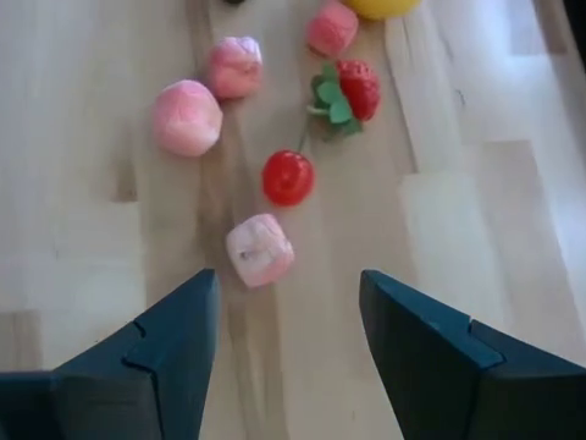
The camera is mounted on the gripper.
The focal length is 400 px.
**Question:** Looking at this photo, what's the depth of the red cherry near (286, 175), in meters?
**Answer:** Close to 0.181 meters.

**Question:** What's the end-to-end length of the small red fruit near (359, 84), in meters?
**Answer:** Looks like 0.028 meters.

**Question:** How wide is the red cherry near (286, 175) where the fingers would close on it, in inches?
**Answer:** Maybe 0.9 inches.

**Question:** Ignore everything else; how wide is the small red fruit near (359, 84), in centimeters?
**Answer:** 1.8 centimeters wide.

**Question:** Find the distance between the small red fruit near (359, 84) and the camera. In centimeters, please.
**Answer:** Roughly 18.7 centimeters.

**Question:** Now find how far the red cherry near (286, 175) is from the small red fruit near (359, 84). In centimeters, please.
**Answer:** I'd say 5.6 centimeters.

